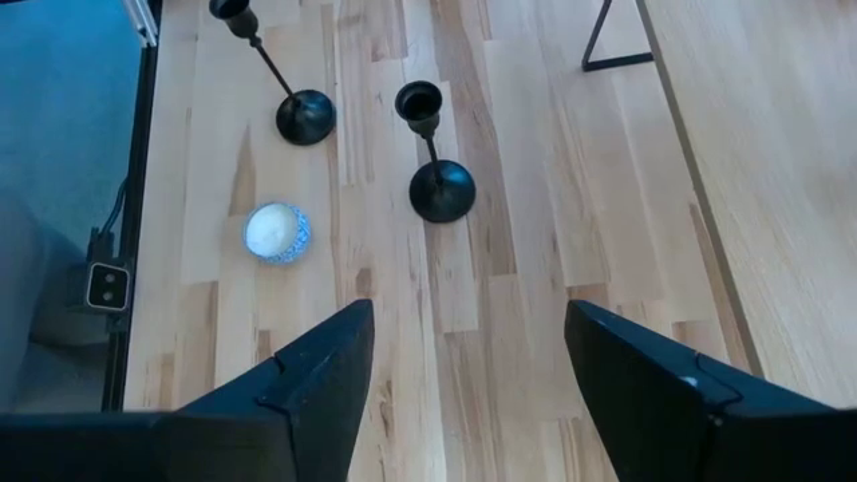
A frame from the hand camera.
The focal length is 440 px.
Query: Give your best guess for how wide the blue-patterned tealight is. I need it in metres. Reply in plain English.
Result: Something like 0.064 m.
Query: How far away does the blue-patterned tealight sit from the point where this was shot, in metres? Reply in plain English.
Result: That's 0.436 m.
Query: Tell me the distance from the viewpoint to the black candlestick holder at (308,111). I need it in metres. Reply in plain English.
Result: Roughly 0.477 m.
